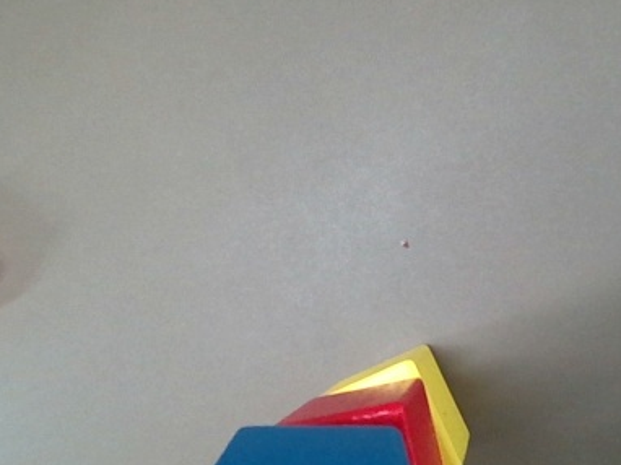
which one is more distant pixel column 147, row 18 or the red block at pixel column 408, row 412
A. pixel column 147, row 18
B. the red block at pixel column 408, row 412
A.

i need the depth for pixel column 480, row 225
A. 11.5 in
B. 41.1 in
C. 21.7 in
A.

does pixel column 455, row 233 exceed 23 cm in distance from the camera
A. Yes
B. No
A.

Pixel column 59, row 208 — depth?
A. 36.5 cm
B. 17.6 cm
A.

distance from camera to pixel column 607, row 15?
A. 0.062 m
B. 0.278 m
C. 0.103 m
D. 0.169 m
B.

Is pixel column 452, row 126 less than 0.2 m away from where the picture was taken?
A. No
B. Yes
A.

